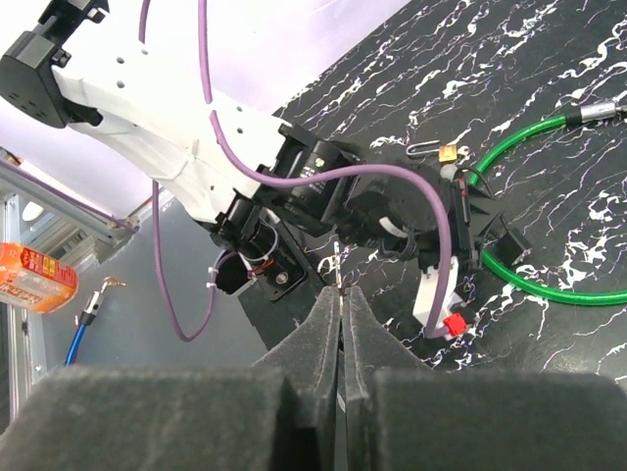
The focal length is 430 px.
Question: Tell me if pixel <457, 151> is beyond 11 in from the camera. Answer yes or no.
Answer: yes

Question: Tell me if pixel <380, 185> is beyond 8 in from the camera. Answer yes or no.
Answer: yes

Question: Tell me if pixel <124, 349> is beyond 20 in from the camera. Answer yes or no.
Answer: yes

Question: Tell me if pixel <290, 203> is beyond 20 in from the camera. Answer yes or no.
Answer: no

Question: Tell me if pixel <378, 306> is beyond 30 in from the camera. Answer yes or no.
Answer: no

